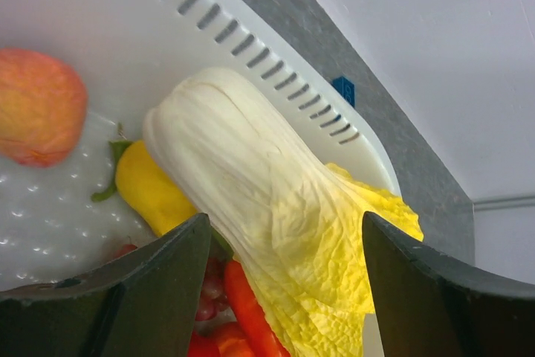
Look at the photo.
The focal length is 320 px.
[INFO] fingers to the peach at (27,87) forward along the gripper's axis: 68 mm
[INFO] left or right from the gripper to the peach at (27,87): left
